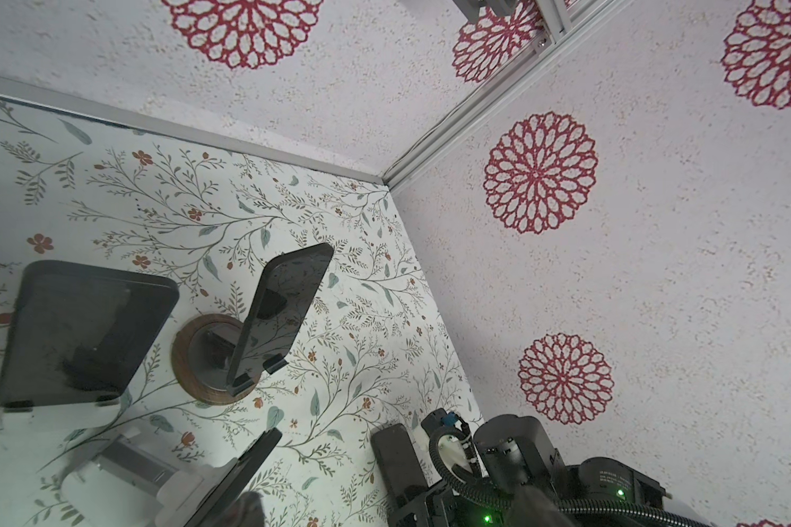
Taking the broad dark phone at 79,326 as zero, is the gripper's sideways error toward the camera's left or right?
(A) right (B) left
(A)
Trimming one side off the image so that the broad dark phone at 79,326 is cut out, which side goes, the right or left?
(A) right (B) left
(B)
